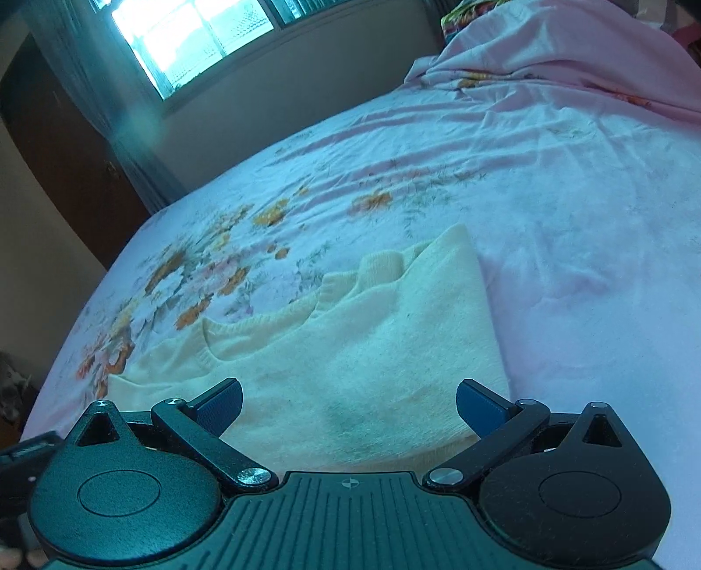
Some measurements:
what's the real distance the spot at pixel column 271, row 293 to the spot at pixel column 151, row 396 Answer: 0.174 m
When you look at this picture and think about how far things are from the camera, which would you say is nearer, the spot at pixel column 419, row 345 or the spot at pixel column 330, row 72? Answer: the spot at pixel column 419, row 345
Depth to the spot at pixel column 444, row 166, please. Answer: 0.364 m
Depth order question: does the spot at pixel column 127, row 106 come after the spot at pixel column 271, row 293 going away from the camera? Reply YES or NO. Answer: YES
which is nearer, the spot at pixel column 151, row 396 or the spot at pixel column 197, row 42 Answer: the spot at pixel column 151, row 396
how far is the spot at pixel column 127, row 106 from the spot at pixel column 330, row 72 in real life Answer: 1.237 m
